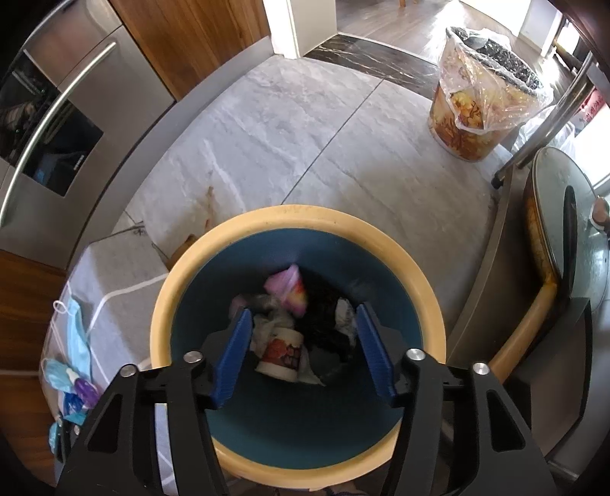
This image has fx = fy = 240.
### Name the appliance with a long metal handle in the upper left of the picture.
A built-in oven

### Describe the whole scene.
The gripper is held over a round, dark blue container with a yellowish rim and some rubbish at the bottom. It stands on a grey tiled kitchen floor, with wood-look cabinets to the left and a pan with a glass lid to the right. A grey cloth-like item with white lines lies at the left, with a light blue face mask on it.

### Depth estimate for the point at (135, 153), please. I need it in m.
~0.480 m

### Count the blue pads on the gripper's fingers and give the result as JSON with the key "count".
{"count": 2}

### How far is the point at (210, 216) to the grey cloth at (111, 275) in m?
~0.276 m

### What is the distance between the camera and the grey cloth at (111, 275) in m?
~0.255 m

